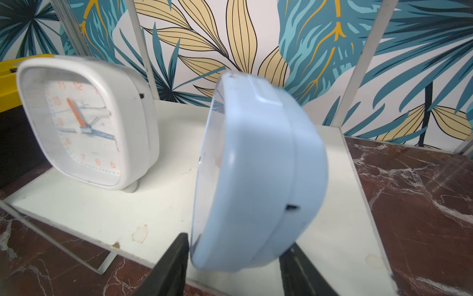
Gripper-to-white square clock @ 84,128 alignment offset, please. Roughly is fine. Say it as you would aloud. Left five inches, then up two inches
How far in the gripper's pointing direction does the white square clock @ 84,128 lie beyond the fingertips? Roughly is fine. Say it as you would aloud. Two inches
